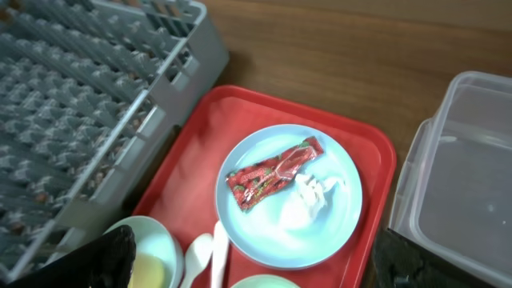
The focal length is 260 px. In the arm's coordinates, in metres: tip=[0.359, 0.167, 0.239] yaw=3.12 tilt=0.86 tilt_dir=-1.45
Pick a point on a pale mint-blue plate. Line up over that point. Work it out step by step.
Pale mint-blue plate: pixel (285, 249)
Going straight down, the gripper lands at: (286, 254)
Offset right in the image ≈ -0.002 m
Offset up in the image ≈ 0.005 m
Image right, in the arm's axes = (cos(yaw), sin(yaw)) = (cos(3.12), sin(3.12)) = (-1.000, 0.022)
Image up, in the arm's axes = (-sin(yaw), cos(yaw)) = (-0.022, -1.000)
Move = offset right · image right + offset up · image up = -0.002 · (-1.000, 0.022) + 0.005 · (-0.022, -1.000) = (0.002, -0.005) m
Goal = tip + move = (0.359, 0.167) + (0.002, -0.005) = (0.361, 0.162) m
Distance to move = √(0.002² + (-0.005)²) = 0.005 m
Lined up before moving (within 0.02 m)? 0.005 < 0.02, so yes
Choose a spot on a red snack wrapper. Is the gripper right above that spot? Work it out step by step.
Red snack wrapper: pixel (260, 179)
Going straight down, the gripper lands at: (286, 254)
Offset right in the image ≈ -0.031 m
Offset up in the image ≈ 0.092 m
Image right, in the arm's axes = (cos(yaw), sin(yaw)) = (cos(3.12), sin(3.12)) = (-1.000, 0.022)
Image up, in the arm's axes = (-sin(yaw), cos(yaw)) = (-0.022, -1.000)
Move = offset right · image right + offset up · image up = -0.031 · (-1.000, 0.022) + 0.092 · (-0.022, -1.000) = (0.029, -0.093) m
Goal = tip + move = (0.359, 0.167) + (0.029, -0.093) = (0.388, 0.074) m
Distance to move = √(0.029² + (-0.093)²) = 0.097 m
Lined up (within 0.02 m)? 0.097 ≥ 0.02, so no
